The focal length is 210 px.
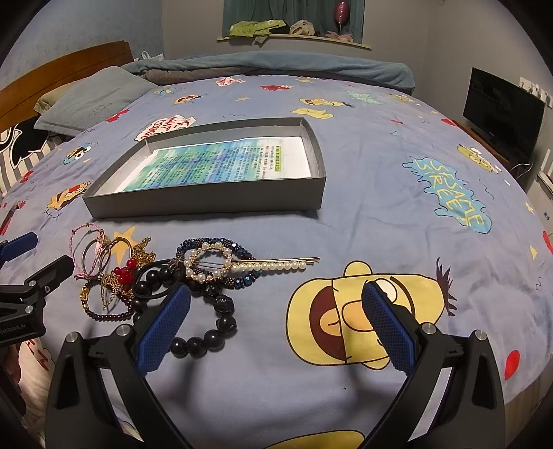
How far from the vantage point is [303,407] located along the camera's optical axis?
10.1cm

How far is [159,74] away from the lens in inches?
36.35

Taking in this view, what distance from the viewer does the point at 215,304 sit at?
0.14 m

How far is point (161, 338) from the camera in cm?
7.0

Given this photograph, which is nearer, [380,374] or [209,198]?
[380,374]

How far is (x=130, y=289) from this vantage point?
15.9 centimetres

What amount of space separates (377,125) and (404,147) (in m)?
0.12

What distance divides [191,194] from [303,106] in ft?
1.47

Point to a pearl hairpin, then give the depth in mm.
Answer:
(273, 266), 161 mm

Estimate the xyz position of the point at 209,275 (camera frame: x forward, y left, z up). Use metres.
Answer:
(0.147, 0.047, -0.036)

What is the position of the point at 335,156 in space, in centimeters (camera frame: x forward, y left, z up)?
(28.7, -8.9, 10.0)

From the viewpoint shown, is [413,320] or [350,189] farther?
[350,189]

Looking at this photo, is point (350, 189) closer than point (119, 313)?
No

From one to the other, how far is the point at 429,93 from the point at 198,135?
2407mm

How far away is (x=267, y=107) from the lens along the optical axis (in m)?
0.49

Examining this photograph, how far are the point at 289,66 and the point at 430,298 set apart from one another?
4.066 feet

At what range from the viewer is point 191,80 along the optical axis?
952mm

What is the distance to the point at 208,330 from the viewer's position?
5.50 inches
